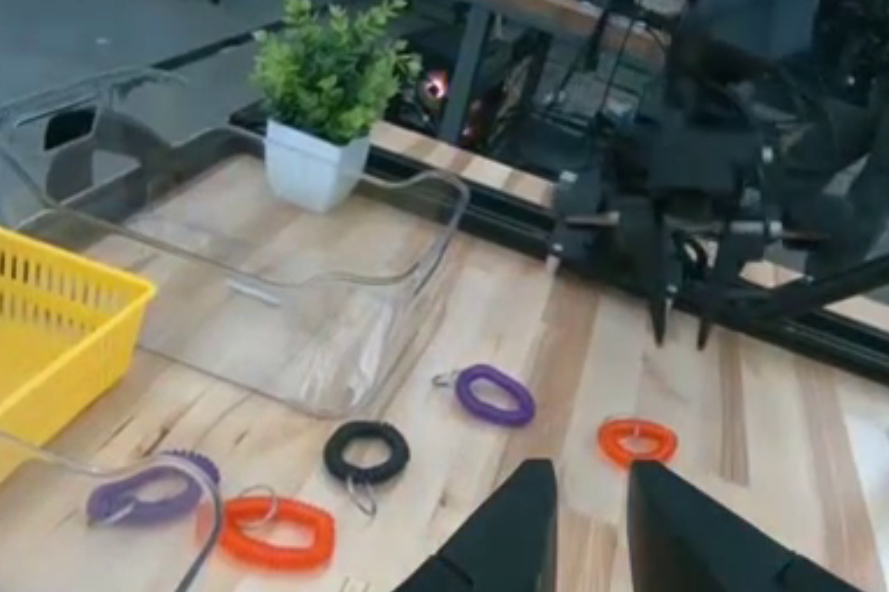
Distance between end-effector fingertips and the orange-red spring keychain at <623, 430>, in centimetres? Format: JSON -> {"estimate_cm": 42.9}
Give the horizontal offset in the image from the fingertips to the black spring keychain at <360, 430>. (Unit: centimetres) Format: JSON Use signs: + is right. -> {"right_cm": -11.1}
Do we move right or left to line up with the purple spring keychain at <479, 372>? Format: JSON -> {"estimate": "left"}
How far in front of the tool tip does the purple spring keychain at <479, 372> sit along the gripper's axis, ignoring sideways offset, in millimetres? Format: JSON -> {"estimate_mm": 398}
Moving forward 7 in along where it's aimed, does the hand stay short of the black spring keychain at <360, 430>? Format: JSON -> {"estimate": true}
